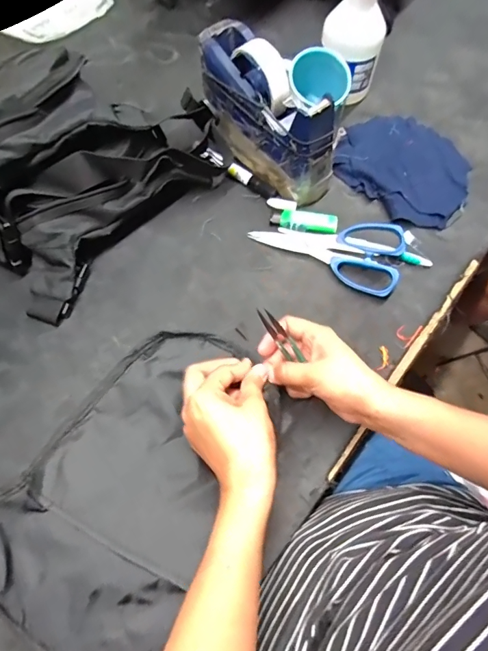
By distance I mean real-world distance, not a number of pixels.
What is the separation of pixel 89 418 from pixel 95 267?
0.621 ft

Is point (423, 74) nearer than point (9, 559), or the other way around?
point (9, 559)

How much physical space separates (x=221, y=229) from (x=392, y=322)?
23.0 cm

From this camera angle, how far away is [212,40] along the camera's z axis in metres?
0.472

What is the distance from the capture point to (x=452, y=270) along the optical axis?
0.478 metres

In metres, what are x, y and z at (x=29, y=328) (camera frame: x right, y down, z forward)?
(-0.235, 0.003, 0.449)

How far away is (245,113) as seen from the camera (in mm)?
475

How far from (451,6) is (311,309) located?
593 mm

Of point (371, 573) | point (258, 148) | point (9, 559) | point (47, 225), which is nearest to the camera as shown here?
point (371, 573)

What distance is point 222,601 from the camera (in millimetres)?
261

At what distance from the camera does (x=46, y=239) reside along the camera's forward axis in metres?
0.439

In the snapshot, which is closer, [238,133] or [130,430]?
[130,430]

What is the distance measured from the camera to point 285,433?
1.326ft

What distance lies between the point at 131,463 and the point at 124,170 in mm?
313

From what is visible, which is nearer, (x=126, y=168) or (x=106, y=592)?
(x=106, y=592)

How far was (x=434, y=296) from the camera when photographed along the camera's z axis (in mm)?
465

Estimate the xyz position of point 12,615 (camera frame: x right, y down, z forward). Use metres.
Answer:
(-0.177, 0.222, 0.314)

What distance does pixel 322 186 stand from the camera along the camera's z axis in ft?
1.654

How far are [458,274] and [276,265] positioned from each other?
0.701ft

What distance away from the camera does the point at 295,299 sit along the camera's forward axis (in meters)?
0.463

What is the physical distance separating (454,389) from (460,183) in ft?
3.159

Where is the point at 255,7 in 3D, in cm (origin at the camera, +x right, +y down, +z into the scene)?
(2.0, -53.3, 68.2)

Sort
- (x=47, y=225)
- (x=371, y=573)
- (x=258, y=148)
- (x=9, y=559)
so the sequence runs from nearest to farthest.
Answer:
(x=371, y=573)
(x=9, y=559)
(x=47, y=225)
(x=258, y=148)
